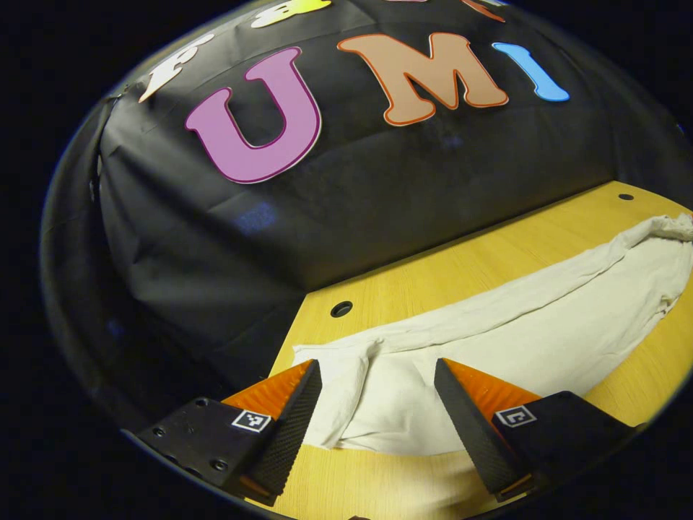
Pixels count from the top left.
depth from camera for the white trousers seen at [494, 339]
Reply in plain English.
Measured from the camera, the white trousers seen at [494, 339] is 8.7 in away.

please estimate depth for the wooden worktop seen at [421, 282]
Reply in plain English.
The wooden worktop seen at [421, 282] sits 17.3 in from the camera.

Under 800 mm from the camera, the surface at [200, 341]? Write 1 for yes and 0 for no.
1

